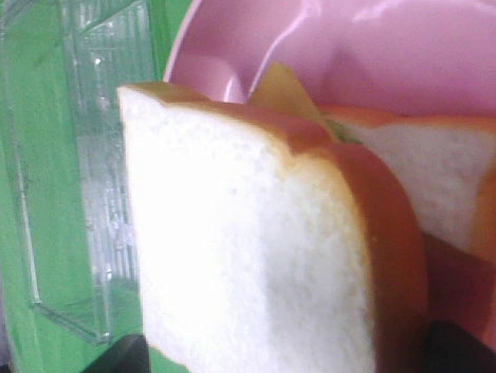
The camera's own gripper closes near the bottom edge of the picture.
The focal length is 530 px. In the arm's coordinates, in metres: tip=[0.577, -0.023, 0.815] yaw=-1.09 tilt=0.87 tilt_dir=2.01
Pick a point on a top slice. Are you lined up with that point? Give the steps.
Top slice: at (258, 291)
Where the gripper would land if it went straight down: (308, 352)
Gap right in the picture ≈ -0.021 m
Gap up in the picture ≈ 0.008 m
Picture right, in the arm's axes = (cos(yaw), sin(yaw)) = (cos(-1.09), sin(-1.09)) = (0.462, -0.887)
Picture up, in the arm's axes = (-sin(yaw), cos(yaw)) = (0.887, 0.462)
Move = gap right · picture right + gap up · picture up = -0.021 · (0.462, -0.887) + 0.008 · (0.887, 0.462) = (-0.003, 0.022) m
New position = tip + move = (0.577, -0.023) + (-0.003, 0.022) = (0.574, -0.001) m
Distance to move = √((-0.003)² + 0.022²) = 0.022 m
Lined up (within 0.02 m)? 0.022 ≥ 0.02, so no
